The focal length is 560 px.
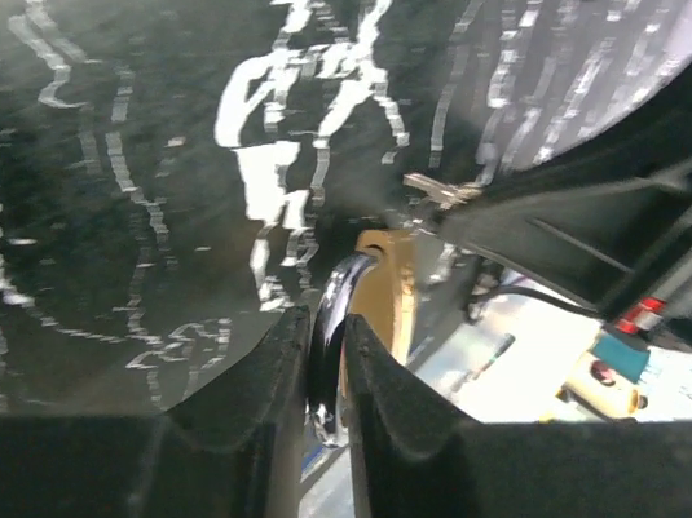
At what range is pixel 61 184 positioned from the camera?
0.09 metres

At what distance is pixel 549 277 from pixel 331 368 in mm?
148

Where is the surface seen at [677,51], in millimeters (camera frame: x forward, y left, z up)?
(592, -350, 220)

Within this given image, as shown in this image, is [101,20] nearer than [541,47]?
Yes

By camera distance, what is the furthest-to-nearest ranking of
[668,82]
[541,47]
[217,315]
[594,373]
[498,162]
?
[594,373]
[498,162]
[541,47]
[668,82]
[217,315]

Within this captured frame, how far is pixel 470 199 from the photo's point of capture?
0.23 meters

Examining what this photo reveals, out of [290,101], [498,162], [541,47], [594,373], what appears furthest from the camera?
[594,373]

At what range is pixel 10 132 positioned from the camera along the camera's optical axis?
0.08 metres

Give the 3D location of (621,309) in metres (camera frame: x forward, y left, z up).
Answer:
(0.235, -0.115, -0.021)

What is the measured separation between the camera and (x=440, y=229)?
0.23 m

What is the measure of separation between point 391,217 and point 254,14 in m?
0.13

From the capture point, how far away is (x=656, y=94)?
221 mm

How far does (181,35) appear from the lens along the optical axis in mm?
95

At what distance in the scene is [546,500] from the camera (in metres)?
0.03

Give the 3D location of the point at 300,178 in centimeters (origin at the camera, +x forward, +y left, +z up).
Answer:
(15.2, 1.2, 2.2)

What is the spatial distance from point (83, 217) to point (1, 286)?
1.8 cm

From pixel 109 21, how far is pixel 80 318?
0.06 m

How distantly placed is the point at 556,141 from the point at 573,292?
177mm

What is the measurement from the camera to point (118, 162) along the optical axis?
100 mm

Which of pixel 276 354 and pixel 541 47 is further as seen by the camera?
pixel 541 47

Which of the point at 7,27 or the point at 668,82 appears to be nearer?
the point at 7,27

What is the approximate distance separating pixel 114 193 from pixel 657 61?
1.975 ft

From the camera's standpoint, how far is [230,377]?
95 millimetres
